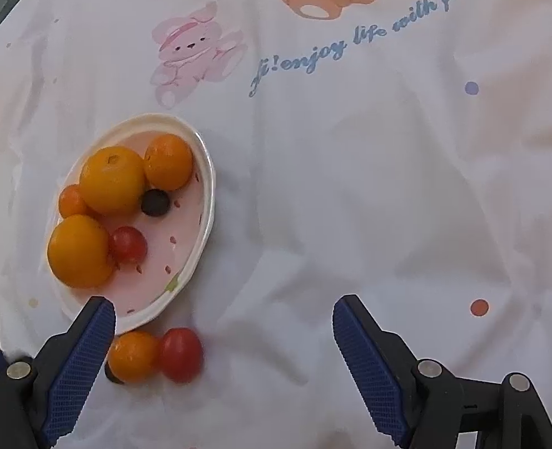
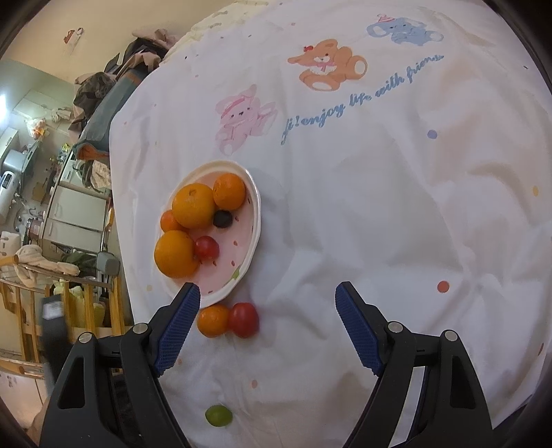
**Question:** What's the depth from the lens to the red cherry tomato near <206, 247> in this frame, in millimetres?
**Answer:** 250 mm.

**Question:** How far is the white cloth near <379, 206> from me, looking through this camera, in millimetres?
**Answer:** 165 mm.

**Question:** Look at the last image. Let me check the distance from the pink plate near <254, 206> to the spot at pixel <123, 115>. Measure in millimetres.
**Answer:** 529 mm.

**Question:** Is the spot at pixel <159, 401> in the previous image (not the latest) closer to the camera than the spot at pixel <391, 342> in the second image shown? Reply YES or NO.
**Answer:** NO.

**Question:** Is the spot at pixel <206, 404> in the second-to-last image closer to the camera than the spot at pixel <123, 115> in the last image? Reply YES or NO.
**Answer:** YES.

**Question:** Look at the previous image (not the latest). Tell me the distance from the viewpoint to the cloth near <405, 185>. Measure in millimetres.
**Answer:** 197 mm.

